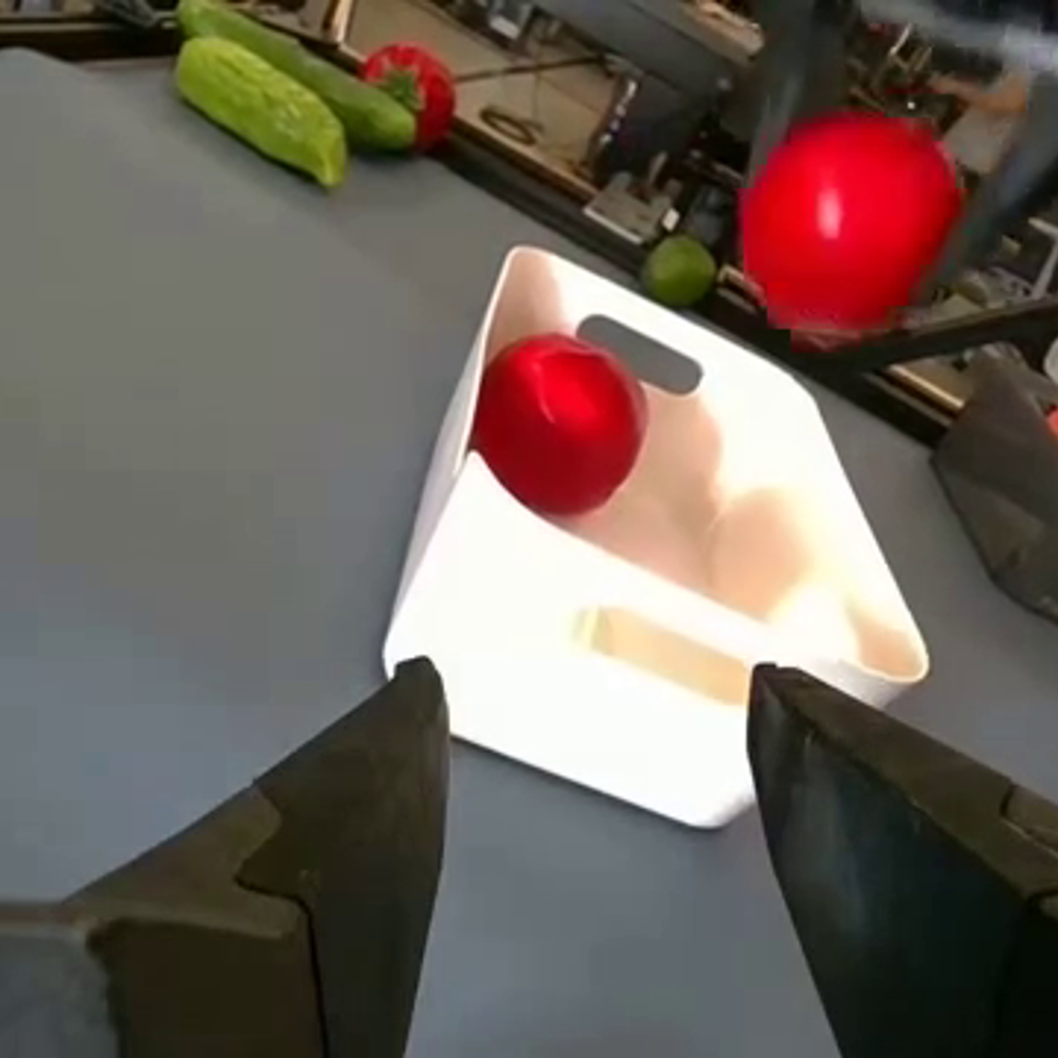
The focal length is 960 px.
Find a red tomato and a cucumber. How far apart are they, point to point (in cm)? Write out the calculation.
Red tomato: pixel (850, 195), depth ≈ 28.6 cm
Cucumber: pixel (230, 83), depth ≈ 54.0 cm
Offset in the image plane ≈ 30.7 cm
Depth offset = 54.0 − 28.6 = 25.4 cm
Distance = √(offset in the image plane² + depth offset²) = √(30.7² + 25.4²) = 39.8 cm
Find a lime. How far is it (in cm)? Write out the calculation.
Location: (680, 265)
Edge pixels: (648, 257), (711, 288)
Size in the image = √((711 − 648)² + (288 − 257)²) = 70 px
Physical size ≈ 5.2 cm
Depth = focal length × physical size ÷ size in the image = 960 × 5.2 ÷ 70 = 71.3 cm
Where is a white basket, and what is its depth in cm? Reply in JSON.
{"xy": [598, 621], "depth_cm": 23.6}
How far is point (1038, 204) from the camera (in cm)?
29.3
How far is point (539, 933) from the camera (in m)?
0.229
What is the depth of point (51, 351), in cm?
31.9
